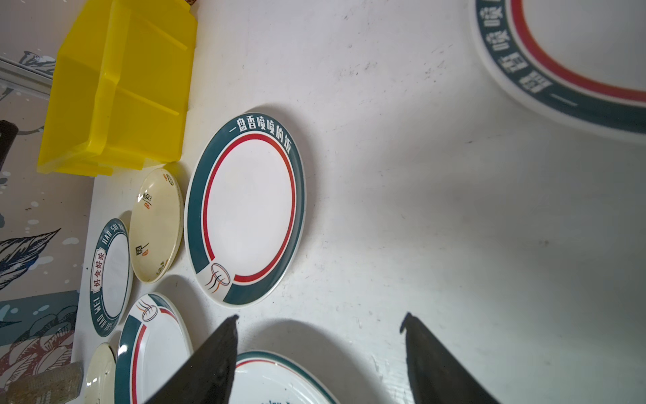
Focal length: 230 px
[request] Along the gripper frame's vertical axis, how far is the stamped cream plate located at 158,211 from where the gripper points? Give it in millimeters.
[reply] 85 millimeters down.
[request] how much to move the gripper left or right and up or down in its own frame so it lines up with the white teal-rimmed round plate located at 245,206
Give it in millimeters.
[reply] 80 millimeters to the left; 30 millimeters down.
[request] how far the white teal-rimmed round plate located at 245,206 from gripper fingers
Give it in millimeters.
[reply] Approximately 176 millimeters.
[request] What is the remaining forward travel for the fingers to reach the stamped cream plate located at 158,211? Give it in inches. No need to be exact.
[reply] 10 inches.
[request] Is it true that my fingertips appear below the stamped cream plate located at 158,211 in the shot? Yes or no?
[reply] Yes.
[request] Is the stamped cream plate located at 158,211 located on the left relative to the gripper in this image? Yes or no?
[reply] yes
